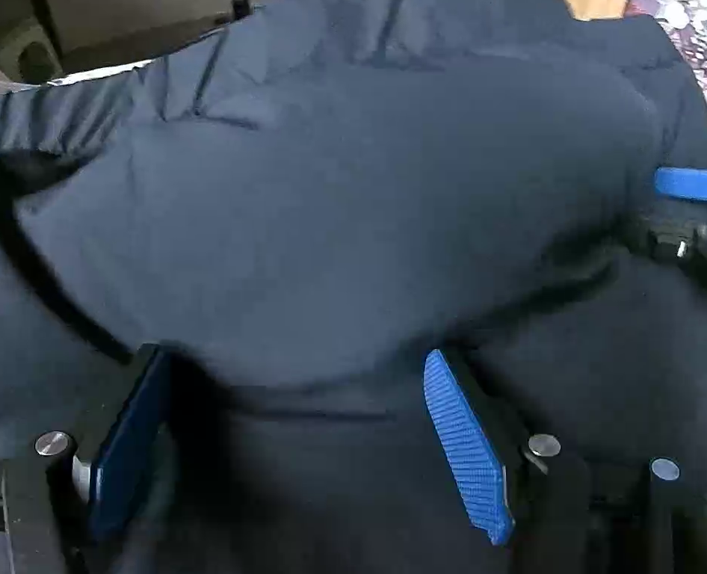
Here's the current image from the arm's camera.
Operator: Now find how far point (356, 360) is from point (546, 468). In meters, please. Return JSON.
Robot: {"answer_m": 0.060}
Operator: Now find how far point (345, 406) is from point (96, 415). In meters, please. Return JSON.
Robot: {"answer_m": 0.066}
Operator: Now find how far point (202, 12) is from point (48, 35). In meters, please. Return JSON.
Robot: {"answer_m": 0.617}
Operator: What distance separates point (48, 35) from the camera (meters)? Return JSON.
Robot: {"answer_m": 1.234}
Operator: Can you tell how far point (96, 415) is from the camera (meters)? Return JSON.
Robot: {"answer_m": 0.079}
